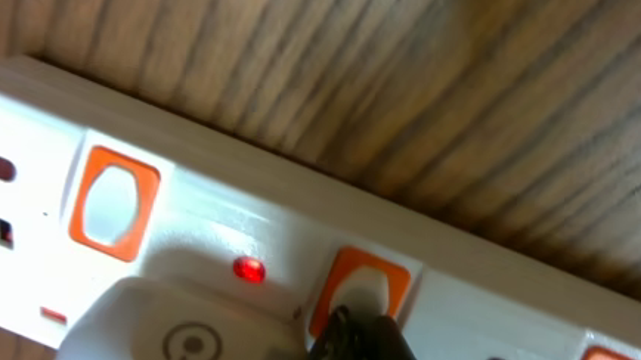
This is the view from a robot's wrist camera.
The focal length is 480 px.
Query: What's the depth to pixel [471, 52]?
Result: ~0.090 meters.
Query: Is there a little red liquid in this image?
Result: No.
Query: Find the real distance, not the image one, between the adapter seen at [185, 357] and pixel [474, 301].
Result: ~0.054 meters.
Query: i need the depth for pixel [507, 202]
Result: ~0.103 meters.
Query: depth of the strip seen at [494, 285]
Result: ~0.095 meters.
